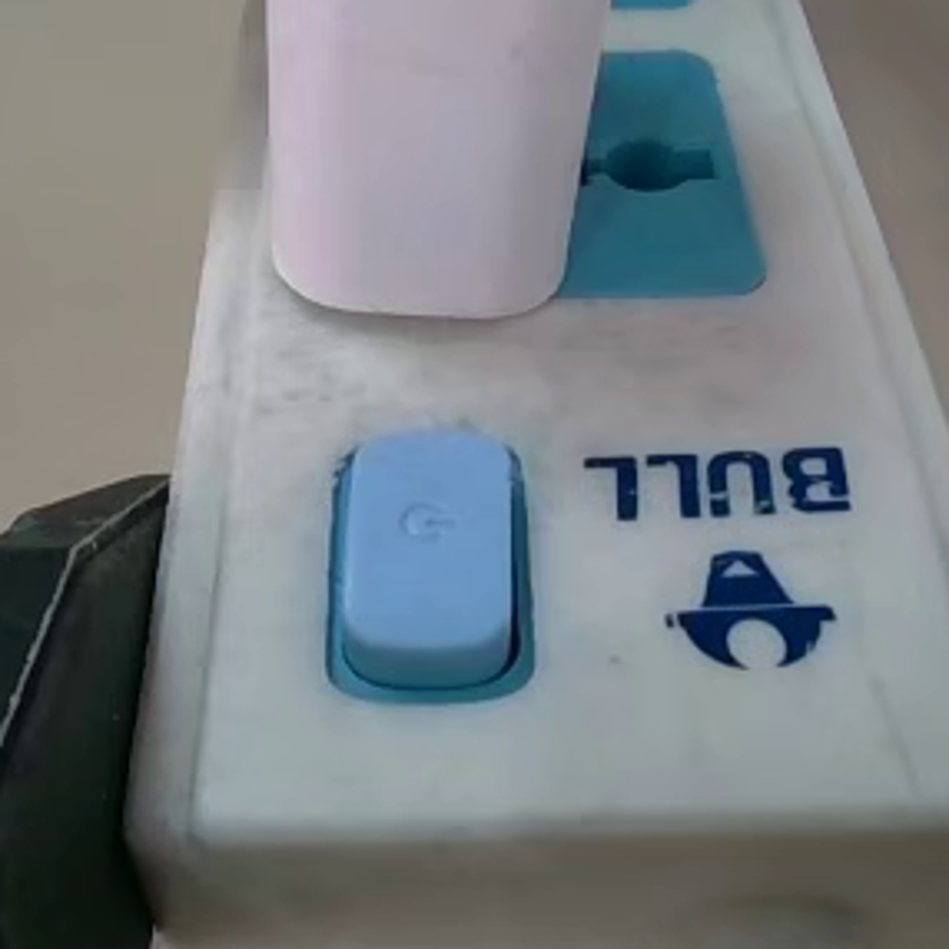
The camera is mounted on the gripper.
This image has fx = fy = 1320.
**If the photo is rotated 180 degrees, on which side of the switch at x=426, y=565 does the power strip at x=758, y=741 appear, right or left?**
Left

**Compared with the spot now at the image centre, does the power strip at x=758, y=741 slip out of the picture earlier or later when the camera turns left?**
Earlier

